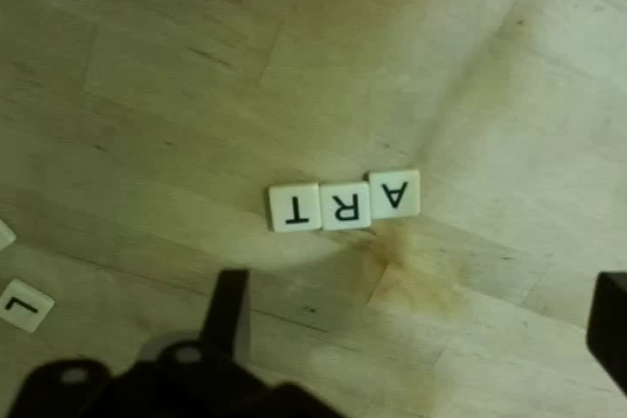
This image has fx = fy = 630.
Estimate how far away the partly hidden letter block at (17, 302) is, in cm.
24.1
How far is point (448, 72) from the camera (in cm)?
22.0
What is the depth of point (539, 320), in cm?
27.1
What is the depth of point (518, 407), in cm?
29.4
